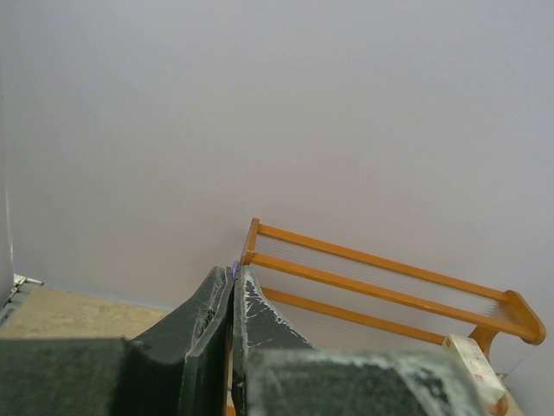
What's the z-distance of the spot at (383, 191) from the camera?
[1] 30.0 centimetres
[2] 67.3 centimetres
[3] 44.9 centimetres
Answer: 2
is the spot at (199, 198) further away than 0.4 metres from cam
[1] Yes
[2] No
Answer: 1
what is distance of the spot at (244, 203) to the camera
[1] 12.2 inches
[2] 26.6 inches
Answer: 2
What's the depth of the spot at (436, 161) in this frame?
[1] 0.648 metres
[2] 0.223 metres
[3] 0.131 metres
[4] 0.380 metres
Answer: 1
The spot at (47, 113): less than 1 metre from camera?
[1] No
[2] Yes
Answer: 2
